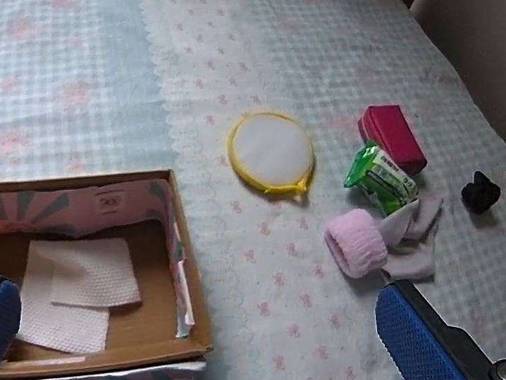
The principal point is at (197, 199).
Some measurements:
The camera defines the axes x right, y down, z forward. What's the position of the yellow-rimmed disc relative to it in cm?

(8.5, -0.9, 51.7)

